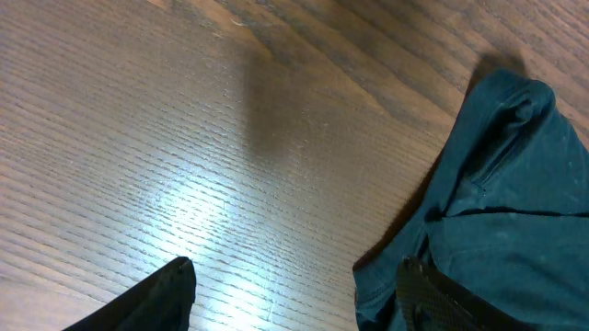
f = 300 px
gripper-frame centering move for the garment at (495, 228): right by 5.5 inches, down by 2.3 inches
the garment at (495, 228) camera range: 8.1 inches
